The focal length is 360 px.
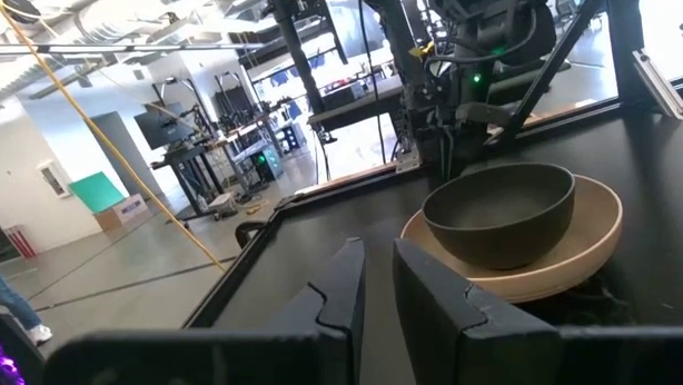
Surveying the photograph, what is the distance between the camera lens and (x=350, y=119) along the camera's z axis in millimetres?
1239

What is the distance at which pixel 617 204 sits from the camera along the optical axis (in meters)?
0.311

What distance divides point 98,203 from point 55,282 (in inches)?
55.06

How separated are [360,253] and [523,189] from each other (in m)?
0.372

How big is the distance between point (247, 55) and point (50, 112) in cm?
316.0

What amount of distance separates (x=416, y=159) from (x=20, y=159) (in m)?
7.070

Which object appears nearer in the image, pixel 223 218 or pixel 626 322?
pixel 626 322

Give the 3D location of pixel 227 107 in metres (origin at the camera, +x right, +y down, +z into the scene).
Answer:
(-1.705, -1.273, 5.417)

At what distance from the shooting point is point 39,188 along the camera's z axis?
18.902 ft

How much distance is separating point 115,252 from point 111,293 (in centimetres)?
166.8

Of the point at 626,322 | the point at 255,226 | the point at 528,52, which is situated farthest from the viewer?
the point at 255,226

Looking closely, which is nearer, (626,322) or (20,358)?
(626,322)

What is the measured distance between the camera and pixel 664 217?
1.167 feet

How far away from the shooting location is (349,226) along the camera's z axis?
655mm

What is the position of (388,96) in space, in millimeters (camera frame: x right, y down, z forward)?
(151, -306, 1145)

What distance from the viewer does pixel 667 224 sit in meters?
0.346

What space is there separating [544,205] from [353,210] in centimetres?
39.0

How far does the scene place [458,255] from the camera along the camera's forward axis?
35.2 cm

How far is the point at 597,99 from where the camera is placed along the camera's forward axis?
699 millimetres

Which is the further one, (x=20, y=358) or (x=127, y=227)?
(x=127, y=227)

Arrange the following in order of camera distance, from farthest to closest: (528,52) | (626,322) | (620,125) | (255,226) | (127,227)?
(127,227) > (255,226) > (620,125) > (528,52) > (626,322)

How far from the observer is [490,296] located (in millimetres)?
68

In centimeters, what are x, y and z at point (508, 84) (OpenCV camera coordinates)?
(45.9, -29.7, 97.5)
